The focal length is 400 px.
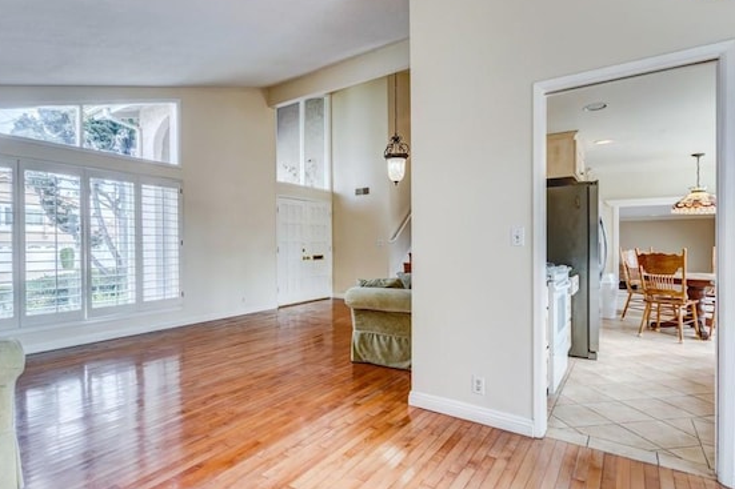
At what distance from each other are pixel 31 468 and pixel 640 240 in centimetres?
1187

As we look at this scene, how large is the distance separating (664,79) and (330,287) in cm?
627

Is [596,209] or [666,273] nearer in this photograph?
[596,209]

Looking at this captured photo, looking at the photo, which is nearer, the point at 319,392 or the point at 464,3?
the point at 464,3

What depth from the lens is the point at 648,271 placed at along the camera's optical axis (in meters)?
5.00

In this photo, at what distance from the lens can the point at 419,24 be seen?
110 inches

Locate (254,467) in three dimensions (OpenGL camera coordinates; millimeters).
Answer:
(-586, -1149, -2048)

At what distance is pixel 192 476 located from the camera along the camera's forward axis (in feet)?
6.44

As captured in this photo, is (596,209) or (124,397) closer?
(124,397)

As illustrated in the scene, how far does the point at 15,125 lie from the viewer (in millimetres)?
4063

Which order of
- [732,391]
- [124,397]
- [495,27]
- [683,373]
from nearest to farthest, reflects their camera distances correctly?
[732,391]
[495,27]
[124,397]
[683,373]

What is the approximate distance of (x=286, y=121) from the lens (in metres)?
7.70

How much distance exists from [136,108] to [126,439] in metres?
4.32

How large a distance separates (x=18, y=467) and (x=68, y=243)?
3.28 m

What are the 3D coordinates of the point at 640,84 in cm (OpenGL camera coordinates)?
(226, 132, -329)

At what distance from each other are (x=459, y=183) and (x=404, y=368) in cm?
186

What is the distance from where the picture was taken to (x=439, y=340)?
2.70m

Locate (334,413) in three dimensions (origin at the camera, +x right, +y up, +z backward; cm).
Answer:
(-23, -115, -269)

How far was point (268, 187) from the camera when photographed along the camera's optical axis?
6.63 metres

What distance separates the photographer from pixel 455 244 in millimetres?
2628

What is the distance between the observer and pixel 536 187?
2324mm

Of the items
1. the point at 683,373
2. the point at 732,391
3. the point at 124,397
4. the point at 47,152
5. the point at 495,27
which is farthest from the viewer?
the point at 47,152

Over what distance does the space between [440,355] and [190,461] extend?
1606 mm
